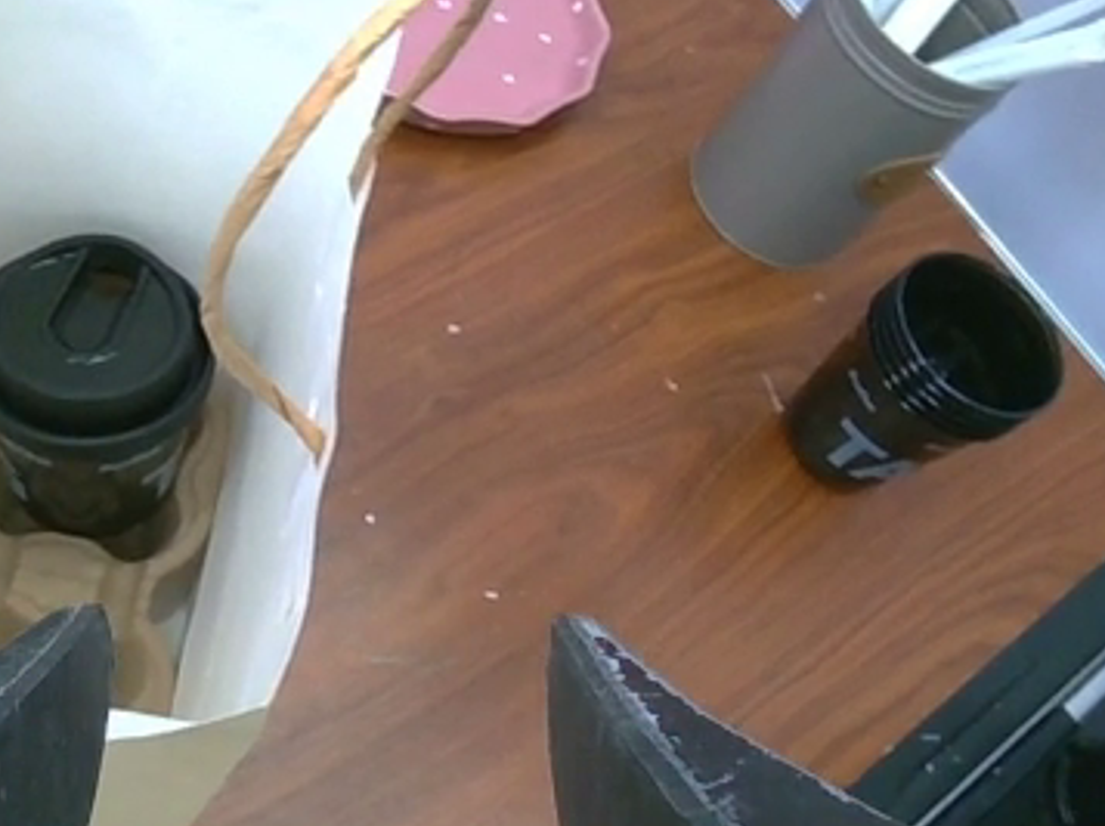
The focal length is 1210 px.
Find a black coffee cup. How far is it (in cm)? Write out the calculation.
Pixel: (951, 357)
Edges: (796, 457), (1033, 299)
Size in pixels = √((1033 − 796)² + (457 − 299)²) = 285 px
Physical size ≈ 13.3 cm
Depth = focal length × physical size / size in pixels = 1210 × 13.3 / 285 = 56.5 cm
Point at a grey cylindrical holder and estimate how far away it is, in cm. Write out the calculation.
Pixel: (849, 116)
Edges: (787, 38), (921, 172)
Size in pixels = √((921 − 787)² + (172 − 38)²) = 190 px
Physical size ≈ 9.8 cm
Depth = focal length × physical size / size in pixels = 1210 × 9.8 / 190 = 62.4 cm
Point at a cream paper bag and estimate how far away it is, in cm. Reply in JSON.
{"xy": [94, 54], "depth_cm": 35.9}
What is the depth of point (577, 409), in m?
0.61
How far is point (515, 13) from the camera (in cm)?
71.5
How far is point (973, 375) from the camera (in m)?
0.58
